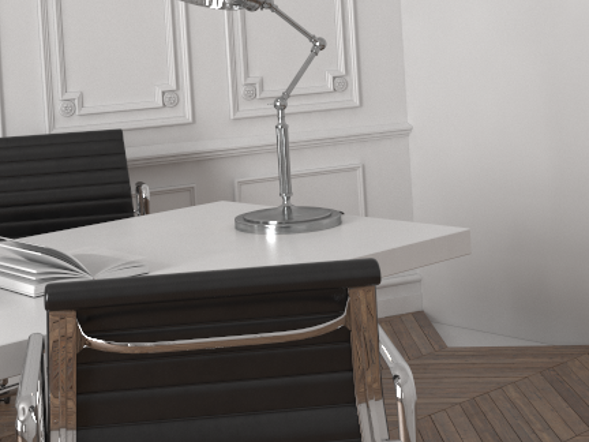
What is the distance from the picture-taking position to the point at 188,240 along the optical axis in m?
2.94

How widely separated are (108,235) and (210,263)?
52cm

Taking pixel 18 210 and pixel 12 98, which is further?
pixel 12 98

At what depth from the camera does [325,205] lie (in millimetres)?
5014

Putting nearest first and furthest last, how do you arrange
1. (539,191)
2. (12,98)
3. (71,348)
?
1. (71,348)
2. (12,98)
3. (539,191)

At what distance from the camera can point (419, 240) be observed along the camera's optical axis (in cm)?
279

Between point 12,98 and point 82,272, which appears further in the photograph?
point 12,98

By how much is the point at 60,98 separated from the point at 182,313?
111 inches

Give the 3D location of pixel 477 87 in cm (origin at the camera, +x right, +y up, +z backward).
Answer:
(73, 53, -487)

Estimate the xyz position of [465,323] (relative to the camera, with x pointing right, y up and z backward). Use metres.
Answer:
(0.70, -0.41, -5.12)

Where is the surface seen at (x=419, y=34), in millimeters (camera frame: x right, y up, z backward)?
(523, 776, -5035)

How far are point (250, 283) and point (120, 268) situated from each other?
2.87ft

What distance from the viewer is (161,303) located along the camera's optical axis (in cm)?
175

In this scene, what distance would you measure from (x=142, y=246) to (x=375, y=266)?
4.11 ft

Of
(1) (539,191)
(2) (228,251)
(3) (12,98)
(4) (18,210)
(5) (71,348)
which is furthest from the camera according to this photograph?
(1) (539,191)

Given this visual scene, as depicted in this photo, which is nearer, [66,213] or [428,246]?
[428,246]

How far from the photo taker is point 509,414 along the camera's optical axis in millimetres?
3937

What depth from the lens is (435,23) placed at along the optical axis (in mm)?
4963

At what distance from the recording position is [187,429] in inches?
72.1

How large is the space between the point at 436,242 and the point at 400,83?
7.81ft

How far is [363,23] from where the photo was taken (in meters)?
5.01

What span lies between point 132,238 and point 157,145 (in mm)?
1659

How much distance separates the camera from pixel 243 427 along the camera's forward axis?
1.84m
